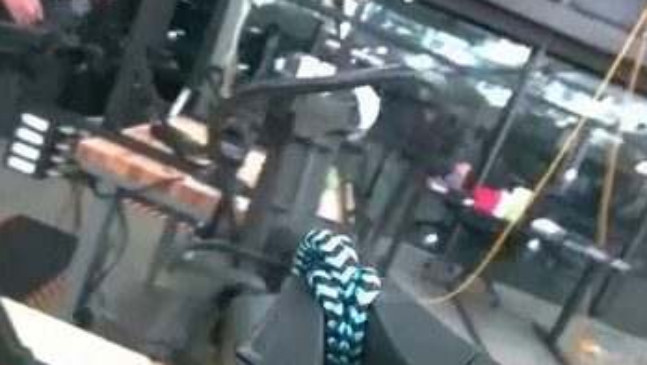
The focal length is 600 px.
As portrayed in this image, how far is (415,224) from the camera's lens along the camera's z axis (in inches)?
172.63

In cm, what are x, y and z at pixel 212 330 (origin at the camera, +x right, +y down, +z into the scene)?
(-7.1, 9.4, 37.7)

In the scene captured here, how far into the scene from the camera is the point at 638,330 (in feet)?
14.930

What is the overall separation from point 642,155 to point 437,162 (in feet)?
4.878

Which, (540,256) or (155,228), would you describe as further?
(540,256)

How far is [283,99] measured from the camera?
1.674 feet

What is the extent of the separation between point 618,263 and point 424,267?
1.430 m

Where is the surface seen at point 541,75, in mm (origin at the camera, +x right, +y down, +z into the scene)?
(1575, -771, 4480)

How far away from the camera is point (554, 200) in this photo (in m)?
4.539

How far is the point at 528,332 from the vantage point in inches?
170.70

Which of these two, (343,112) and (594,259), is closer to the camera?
(343,112)

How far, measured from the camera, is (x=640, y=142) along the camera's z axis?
14.723 ft

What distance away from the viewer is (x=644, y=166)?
4500 mm

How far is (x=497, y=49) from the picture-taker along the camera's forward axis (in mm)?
4487

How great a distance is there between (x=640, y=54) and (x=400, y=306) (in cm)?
491.2

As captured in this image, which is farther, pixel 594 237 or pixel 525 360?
pixel 594 237

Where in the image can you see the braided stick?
(335, 364)

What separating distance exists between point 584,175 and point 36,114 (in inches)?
156.03
